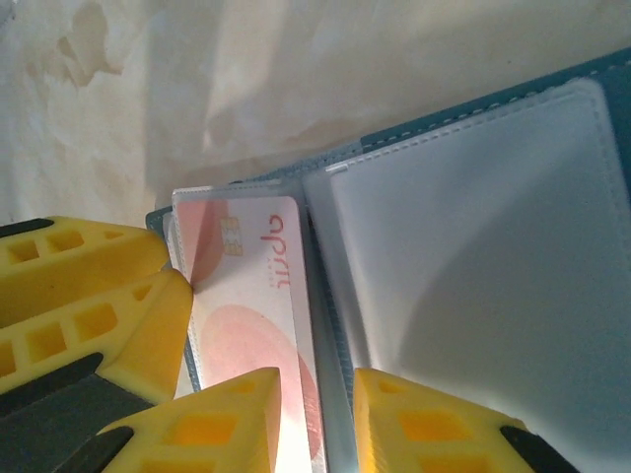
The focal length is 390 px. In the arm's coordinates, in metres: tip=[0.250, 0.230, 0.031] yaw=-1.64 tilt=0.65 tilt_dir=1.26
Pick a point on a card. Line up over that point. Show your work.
Card: at (242, 261)
Spot straight below the gripper: (341, 366)
Error right in the picture ≈ -0.032 m
Error up in the picture ≈ 0.023 m
Picture right, in the arm's axes = (cos(yaw), sin(yaw)) = (cos(-1.64), sin(-1.64)) = (-0.069, -0.998)
Picture up, in the arm's axes = (-sin(yaw), cos(yaw)) = (0.998, -0.069)
Move = error right × picture right + error up × picture up = -0.032 × (-0.069, -0.998) + 0.023 × (0.998, -0.069) = (0.025, 0.030) m
Target = tip + move = (0.250, 0.230) + (0.025, 0.030) = (0.275, 0.260) m
Length of the move = √(0.025² + 0.030²) = 0.039 m
Lined up to begin with (within 0.02 m)? 0.039 ≥ 0.02, so no
